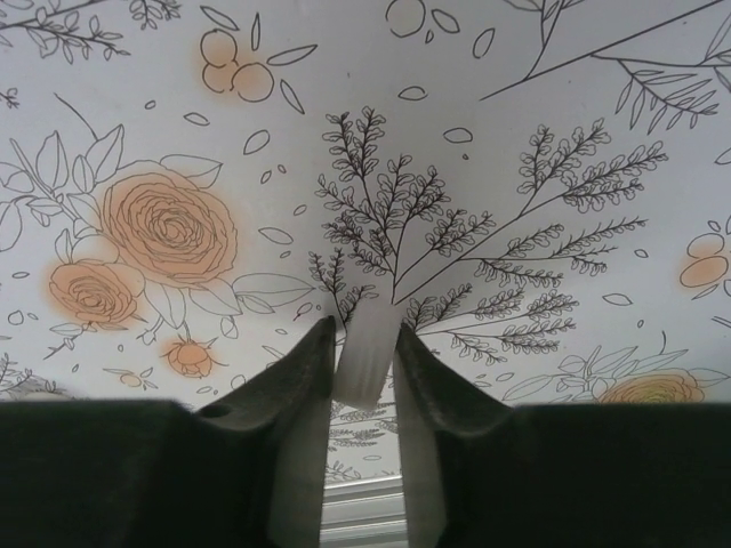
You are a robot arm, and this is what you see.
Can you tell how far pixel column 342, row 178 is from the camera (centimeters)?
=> 11.7 cm
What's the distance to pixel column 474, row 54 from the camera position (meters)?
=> 0.098 m
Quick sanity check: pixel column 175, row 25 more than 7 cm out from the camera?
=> yep
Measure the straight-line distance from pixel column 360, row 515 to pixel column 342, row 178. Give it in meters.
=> 0.199 m
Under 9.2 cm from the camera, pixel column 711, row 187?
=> nope
